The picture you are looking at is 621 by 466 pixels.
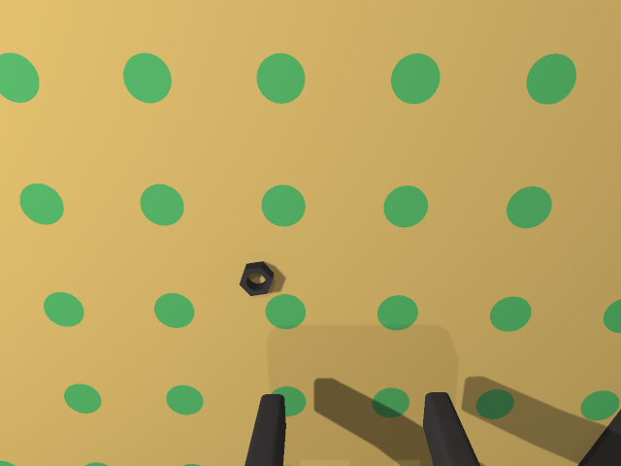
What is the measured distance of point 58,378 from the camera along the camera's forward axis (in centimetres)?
18.4

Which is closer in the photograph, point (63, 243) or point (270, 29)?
point (270, 29)

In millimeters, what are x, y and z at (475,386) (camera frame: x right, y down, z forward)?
(60, 56, 182)

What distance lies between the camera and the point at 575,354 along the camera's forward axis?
0.176m

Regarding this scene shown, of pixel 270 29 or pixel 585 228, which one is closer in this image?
pixel 270 29

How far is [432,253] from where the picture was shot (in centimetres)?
16.3

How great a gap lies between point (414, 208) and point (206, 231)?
2.63 inches

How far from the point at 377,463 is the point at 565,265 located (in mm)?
103

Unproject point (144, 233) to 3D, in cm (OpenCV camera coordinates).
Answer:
(-5.4, 0.0, 16.2)

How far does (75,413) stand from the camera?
19.0 cm

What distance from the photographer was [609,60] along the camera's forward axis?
140mm

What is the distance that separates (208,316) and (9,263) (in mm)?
68

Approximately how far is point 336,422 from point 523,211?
4.03 inches

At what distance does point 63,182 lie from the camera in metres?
0.156

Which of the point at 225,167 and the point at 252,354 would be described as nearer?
the point at 225,167

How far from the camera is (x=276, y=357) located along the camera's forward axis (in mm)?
179

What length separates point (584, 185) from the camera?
15.3 cm
